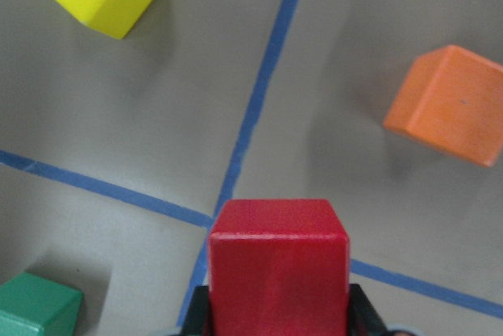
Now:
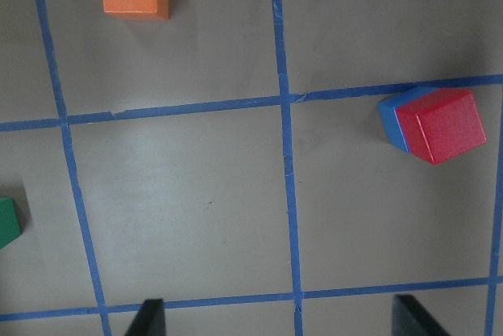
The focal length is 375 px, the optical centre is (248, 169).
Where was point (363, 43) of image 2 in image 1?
out of view
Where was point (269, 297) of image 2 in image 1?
out of view
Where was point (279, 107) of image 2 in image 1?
out of view
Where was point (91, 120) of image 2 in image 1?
hidden
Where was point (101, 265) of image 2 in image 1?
out of view
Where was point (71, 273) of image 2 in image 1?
out of view
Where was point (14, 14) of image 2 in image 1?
[224, 47]
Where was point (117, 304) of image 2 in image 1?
out of view
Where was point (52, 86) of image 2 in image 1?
[227, 171]
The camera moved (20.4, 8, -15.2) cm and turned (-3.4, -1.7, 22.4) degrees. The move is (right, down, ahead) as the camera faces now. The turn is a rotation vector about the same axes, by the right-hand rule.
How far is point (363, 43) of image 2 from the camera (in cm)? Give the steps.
Match in image 1: out of view, so can't triangulate
Depth by eye ~ 39.0 cm
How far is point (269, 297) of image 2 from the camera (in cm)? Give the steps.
Match in image 1: out of view, so can't triangulate
Depth by eye ~ 46.5 cm
